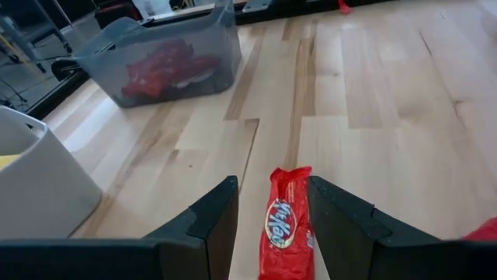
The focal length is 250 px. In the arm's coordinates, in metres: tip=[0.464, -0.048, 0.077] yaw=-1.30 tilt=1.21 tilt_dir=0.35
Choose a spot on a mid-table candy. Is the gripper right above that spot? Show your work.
Mid-table candy: pixel (285, 222)
Going straight down, the gripper lands at: (288, 253)
Error right in the image ~ 0.001 m
Error up in the image ~ 0.021 m
Image right, in the arm's axes = (cos(yaw), sin(yaw)) = (cos(-1.30), sin(-1.30)) = (0.267, -0.964)
Image up, in the arm's axes = (-sin(yaw), cos(yaw)) = (0.964, 0.267)
Move = error right * image right + error up * image up = 0.001 * (0.267, -0.964) + 0.021 * (0.964, 0.267) = (0.021, 0.005) m
New position = tip + move = (0.464, -0.048) + (0.021, 0.005) = (0.485, -0.043) m
Length of the move = sqrt(0.021**2 + 0.005**2) = 0.022 m
Lined up (within 0.02 m)? 0.022 >= 0.02, so no
